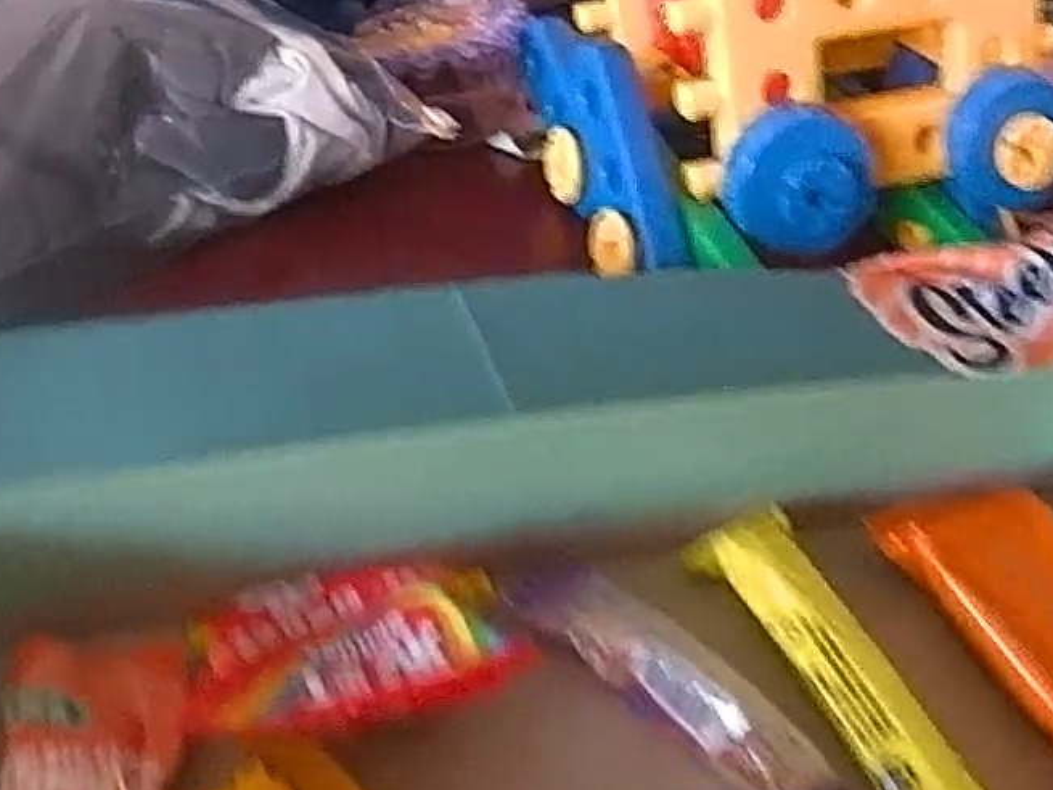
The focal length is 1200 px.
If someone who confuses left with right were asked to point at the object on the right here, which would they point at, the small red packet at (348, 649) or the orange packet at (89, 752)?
the orange packet
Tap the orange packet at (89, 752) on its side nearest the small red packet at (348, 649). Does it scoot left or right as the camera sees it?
left
